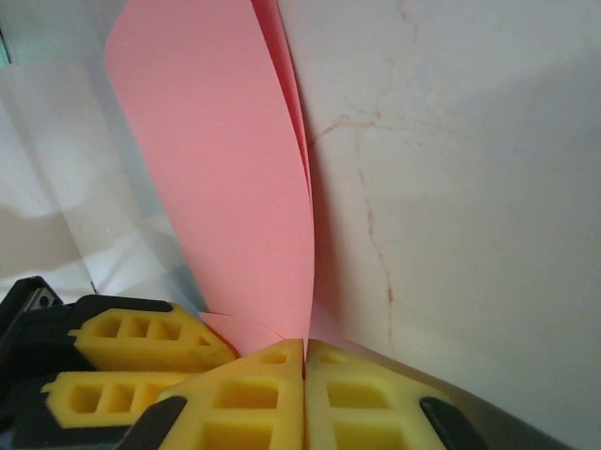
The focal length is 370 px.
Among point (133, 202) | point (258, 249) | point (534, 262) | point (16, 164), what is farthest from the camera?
point (16, 164)

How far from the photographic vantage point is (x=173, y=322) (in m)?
0.158

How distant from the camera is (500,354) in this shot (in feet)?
0.193

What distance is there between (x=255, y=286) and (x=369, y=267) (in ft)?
0.174

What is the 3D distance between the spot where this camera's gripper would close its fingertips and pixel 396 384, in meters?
0.031

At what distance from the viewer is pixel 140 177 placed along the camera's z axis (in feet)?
0.579

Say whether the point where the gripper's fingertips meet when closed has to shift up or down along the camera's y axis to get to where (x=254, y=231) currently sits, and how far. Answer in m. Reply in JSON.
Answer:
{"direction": "up", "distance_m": 0.032}

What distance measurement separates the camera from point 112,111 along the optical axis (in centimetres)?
17.4

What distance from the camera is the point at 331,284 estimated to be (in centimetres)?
8.8

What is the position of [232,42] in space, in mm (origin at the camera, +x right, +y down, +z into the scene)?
(-15, -41, 82)

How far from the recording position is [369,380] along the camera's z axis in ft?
0.233

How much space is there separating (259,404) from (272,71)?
0.222ft

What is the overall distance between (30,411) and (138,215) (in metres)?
0.111

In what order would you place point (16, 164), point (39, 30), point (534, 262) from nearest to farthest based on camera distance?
1. point (534, 262)
2. point (39, 30)
3. point (16, 164)

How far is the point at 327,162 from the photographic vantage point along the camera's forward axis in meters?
0.073

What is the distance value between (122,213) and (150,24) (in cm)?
15.8

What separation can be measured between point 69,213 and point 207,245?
1.582ft

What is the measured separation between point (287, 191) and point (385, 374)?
0.044m

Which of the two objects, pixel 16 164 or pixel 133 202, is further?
pixel 16 164

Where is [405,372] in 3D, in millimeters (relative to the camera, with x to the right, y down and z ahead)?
(23, 32, 79)

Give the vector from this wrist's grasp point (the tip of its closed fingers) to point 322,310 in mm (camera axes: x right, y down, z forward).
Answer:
(5, -11, 1)

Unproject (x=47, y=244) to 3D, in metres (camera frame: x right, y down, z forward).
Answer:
(-0.430, 0.033, 0.626)

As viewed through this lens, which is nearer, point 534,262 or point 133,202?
point 534,262

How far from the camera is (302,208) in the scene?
0.085 meters

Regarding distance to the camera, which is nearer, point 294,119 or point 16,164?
point 294,119

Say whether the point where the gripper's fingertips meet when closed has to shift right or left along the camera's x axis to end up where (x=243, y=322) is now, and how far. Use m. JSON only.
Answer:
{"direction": "left", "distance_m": 0.022}

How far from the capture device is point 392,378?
0.071 meters
